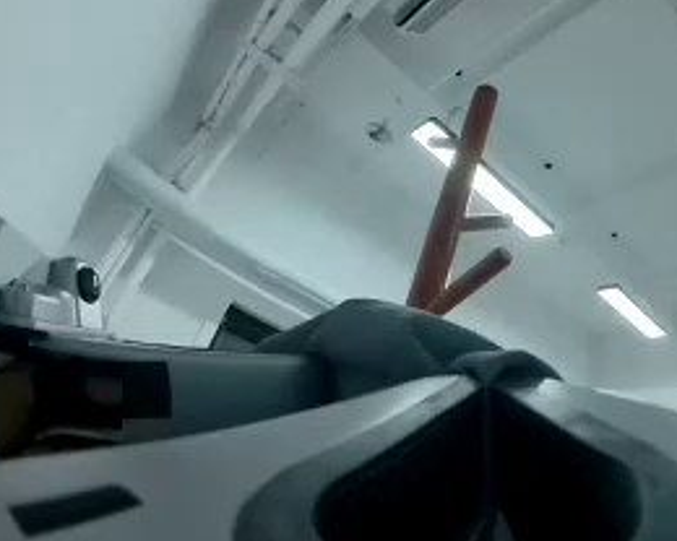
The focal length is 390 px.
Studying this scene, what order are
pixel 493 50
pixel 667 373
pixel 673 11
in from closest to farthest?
pixel 673 11 < pixel 493 50 < pixel 667 373

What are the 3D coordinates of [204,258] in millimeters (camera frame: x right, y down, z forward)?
(-932, -65, 2898)

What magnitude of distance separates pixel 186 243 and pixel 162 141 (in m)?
0.729

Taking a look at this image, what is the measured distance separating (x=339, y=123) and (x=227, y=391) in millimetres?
3021

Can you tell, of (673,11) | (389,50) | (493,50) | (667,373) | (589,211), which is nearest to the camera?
(673,11)

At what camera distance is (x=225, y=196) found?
290.4 centimetres

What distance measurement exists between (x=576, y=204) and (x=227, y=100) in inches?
102.41

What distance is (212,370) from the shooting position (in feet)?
0.475

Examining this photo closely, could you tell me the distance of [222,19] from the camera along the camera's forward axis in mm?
2267

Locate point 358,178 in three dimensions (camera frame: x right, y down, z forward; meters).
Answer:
(0.139, -0.749, 3.240)

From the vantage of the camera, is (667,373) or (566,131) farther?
(667,373)

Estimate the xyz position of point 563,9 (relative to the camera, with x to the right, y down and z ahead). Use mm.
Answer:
(1014, -1268, 1408)

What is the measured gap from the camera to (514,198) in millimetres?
2074

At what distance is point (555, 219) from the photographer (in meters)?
2.806

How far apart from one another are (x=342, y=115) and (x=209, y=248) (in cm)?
131.0

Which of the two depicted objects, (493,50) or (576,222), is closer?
(493,50)

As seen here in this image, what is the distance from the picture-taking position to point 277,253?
3.000 metres

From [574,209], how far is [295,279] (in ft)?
6.945

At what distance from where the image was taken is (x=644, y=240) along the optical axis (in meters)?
2.539

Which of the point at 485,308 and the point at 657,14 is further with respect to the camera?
the point at 485,308

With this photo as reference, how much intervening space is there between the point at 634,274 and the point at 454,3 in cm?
299.0

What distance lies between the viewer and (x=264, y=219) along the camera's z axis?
9.809 ft

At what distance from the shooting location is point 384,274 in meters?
3.267
